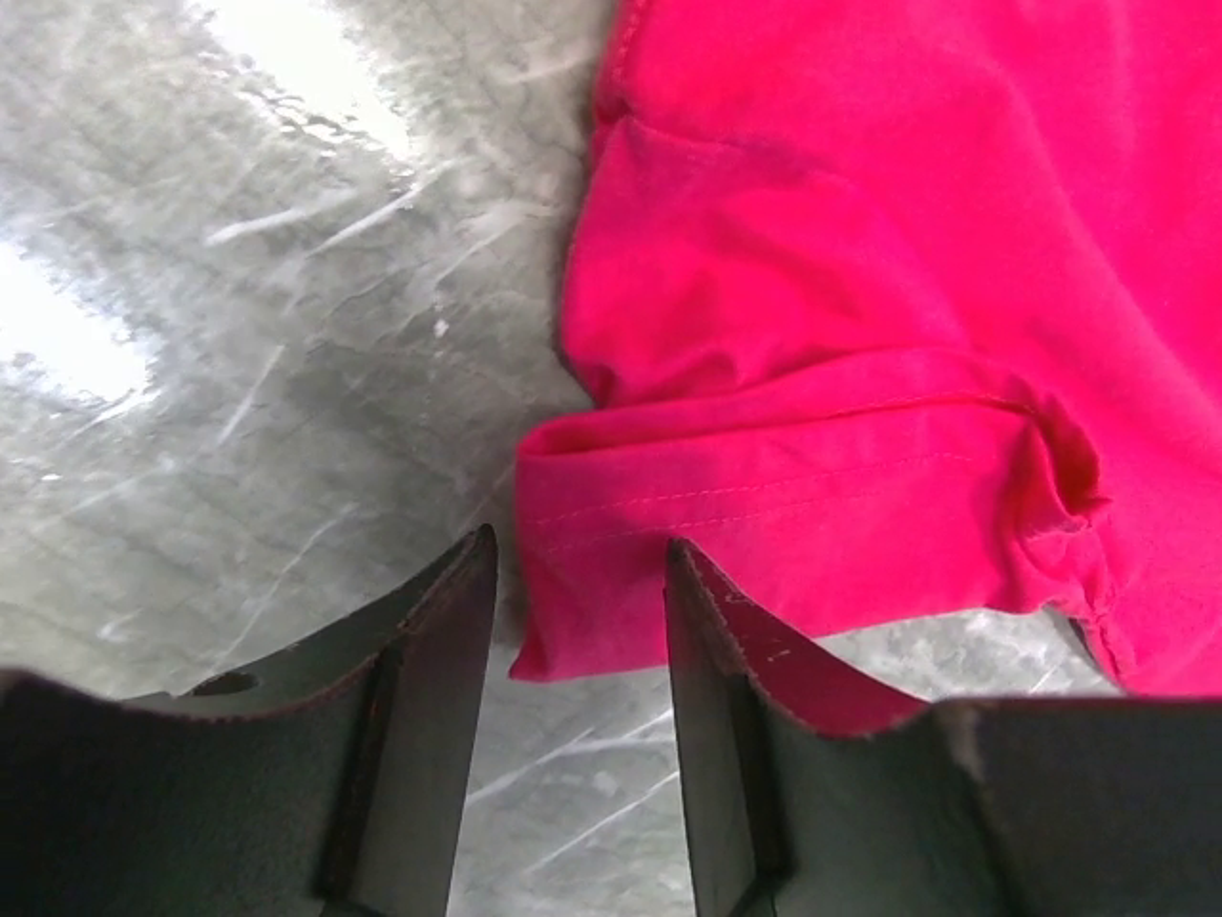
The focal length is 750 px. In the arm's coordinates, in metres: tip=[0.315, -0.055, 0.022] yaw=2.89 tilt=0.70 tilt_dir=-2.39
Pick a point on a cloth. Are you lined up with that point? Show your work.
Cloth: at (892, 329)
Going straight down, the gripper lands at: (574, 547)
Gap right in the image ≈ 0.072 m
Gap up in the image ≈ 0.040 m
Image right, in the arm's axes = (cos(yaw), sin(yaw)) = (cos(2.89), sin(2.89)) = (-0.969, 0.249)
Image up, in the arm's axes = (-sin(yaw), cos(yaw)) = (-0.249, -0.969)
Move = gap right × image right + gap up × image up = 0.072 × (-0.969, 0.249) + 0.040 × (-0.249, -0.969) = (-0.080, -0.021) m
Goal = tip + move = (0.315, -0.055) + (-0.080, -0.021) = (0.235, -0.076) m
Distance to move = √((-0.080)² + (-0.021)²) = 0.083 m
Lined up (within 0.02 m)? 0.083 ≥ 0.02, so no
